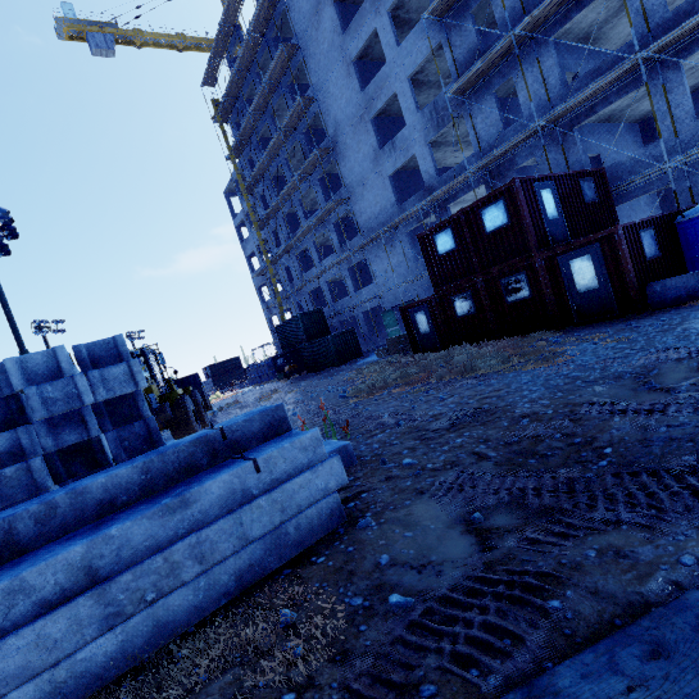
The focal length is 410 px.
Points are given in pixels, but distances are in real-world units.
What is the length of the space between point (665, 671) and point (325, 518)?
3.24m

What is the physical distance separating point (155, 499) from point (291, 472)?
1.39 meters

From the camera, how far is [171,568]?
3.60m

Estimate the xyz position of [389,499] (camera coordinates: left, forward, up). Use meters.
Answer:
(-0.49, 4.96, -1.85)

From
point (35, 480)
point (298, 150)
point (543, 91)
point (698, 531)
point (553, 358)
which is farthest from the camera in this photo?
point (298, 150)

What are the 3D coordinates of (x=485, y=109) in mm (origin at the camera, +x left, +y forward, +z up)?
(-7145, 22423, 12556)

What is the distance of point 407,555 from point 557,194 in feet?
49.5

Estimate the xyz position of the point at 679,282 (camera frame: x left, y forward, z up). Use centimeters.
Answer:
(-892, 1135, 177)

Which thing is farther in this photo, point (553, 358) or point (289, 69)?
point (289, 69)

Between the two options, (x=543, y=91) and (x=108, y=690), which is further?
(x=543, y=91)

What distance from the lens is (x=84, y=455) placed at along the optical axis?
4.79 metres

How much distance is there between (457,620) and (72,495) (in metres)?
3.57

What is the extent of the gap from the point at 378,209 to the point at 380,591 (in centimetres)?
3032

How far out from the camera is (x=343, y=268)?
36.7 meters

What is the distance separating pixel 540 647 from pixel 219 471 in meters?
3.19

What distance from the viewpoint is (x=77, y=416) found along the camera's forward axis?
4766mm

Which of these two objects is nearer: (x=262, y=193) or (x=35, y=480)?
(x=35, y=480)

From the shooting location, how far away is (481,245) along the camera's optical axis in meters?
15.5

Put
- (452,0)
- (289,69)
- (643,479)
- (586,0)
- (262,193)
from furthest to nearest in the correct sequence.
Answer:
(262,193), (289,69), (452,0), (586,0), (643,479)

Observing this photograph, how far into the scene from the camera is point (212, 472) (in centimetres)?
433

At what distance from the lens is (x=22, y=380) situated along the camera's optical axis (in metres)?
4.49

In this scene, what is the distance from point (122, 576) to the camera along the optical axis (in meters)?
3.37

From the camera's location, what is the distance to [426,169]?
26.5 metres
